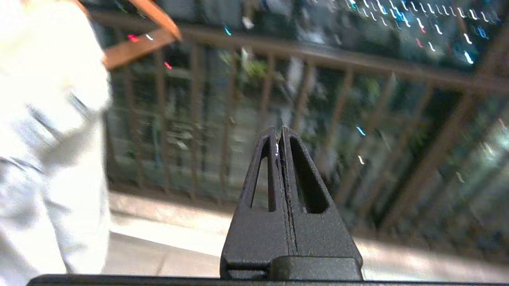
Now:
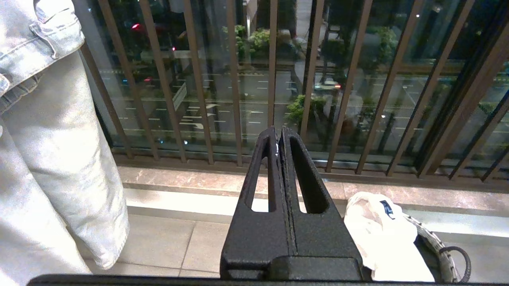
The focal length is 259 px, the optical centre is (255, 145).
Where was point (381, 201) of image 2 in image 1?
hidden
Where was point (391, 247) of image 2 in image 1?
out of view
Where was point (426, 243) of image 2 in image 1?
out of view
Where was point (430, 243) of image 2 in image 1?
out of view
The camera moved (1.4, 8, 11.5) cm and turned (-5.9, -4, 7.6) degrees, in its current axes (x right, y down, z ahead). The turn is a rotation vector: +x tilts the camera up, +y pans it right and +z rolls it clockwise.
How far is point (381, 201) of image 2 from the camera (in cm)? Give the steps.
In image 1: hidden, so can't triangulate
Depth by eye ≈ 82.1 cm
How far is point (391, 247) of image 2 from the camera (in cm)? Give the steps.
In image 1: out of view, so can't triangulate
Depth by eye ≈ 78.2 cm
